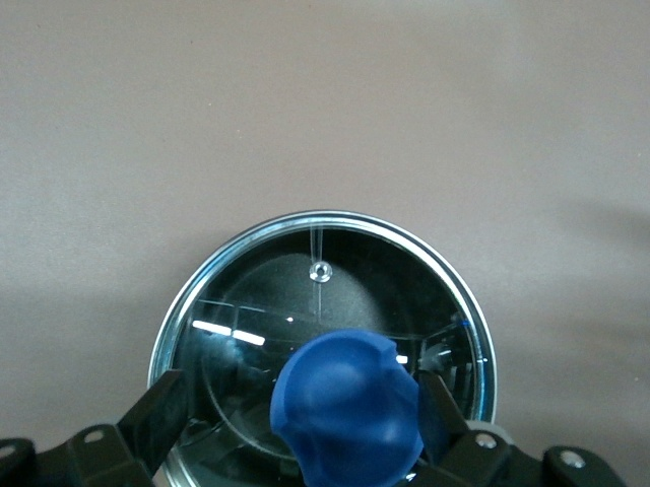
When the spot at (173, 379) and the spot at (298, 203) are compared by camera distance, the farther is the spot at (298, 203).
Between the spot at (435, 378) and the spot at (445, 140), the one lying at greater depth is the spot at (445, 140).
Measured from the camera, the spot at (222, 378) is 9.9 inches away.
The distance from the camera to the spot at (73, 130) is 10.7 inches.
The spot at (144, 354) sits 10.2 inches from the camera.
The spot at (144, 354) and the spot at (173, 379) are 5.5 inches apart.
